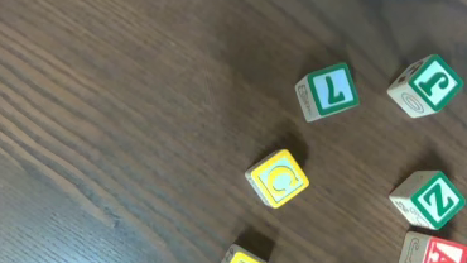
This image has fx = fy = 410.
Operator: How wide do my fingers need to spread to hold the yellow-faced cube seen at <275, 176> (centimeters)? Round it. Use a full sentence.
Robot: The true width of the yellow-faced cube seen at <275, 176> is 3 cm.
